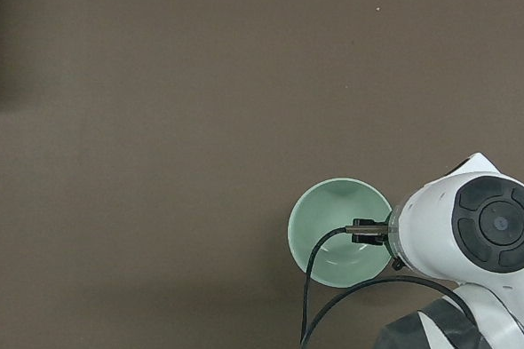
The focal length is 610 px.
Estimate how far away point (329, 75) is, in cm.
88.0
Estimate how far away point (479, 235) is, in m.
0.423
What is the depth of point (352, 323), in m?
0.839
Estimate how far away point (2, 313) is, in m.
0.837
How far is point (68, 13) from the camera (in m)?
0.882
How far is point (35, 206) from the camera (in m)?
0.849
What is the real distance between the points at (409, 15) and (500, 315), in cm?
54.7
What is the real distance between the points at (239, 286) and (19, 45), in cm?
47.3
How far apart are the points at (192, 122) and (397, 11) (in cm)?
33.8
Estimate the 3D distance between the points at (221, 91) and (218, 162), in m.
0.104
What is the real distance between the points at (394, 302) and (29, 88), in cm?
60.3
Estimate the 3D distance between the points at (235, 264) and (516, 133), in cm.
43.6
